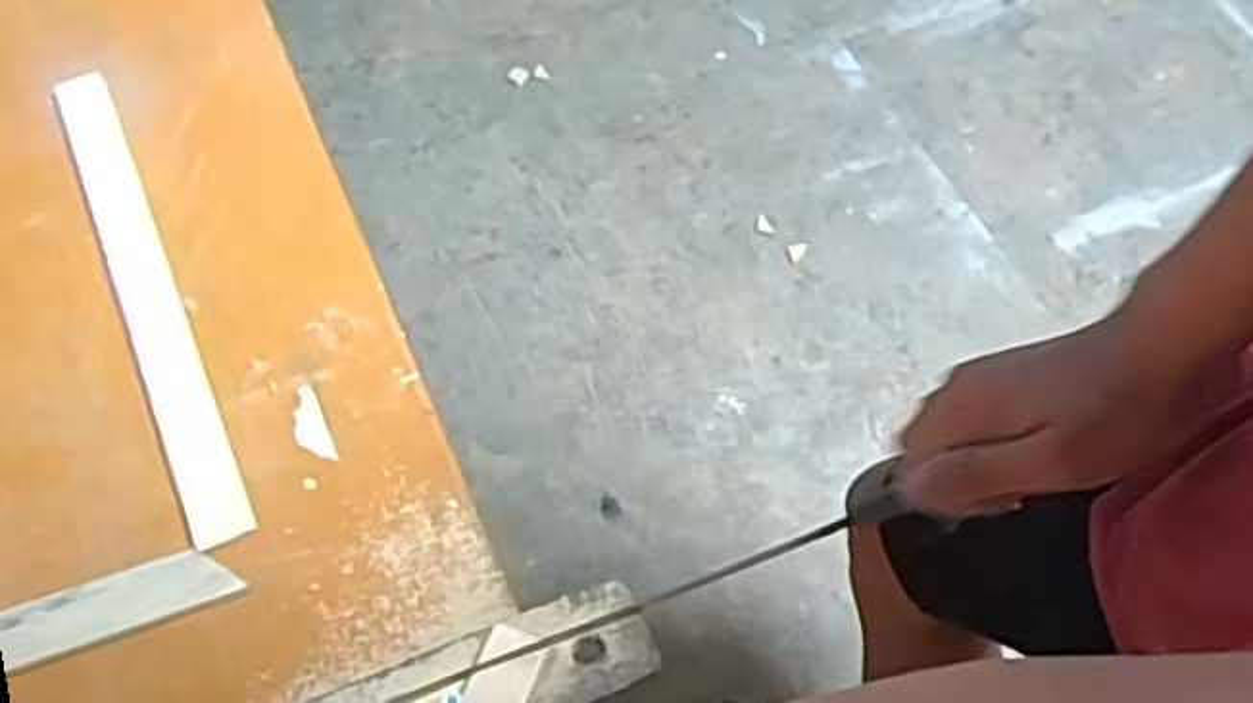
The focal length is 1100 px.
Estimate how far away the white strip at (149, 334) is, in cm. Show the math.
Edges: (73, 76), (228, 543)
True size: about 25.3 cm
Size in pixels = sqrt((228 - 73)^2 + (543 - 76)^2) = 492 px
Depth = focal length * true size / size in pixels = 1100 * 25.3 / 492 = 56.6 cm
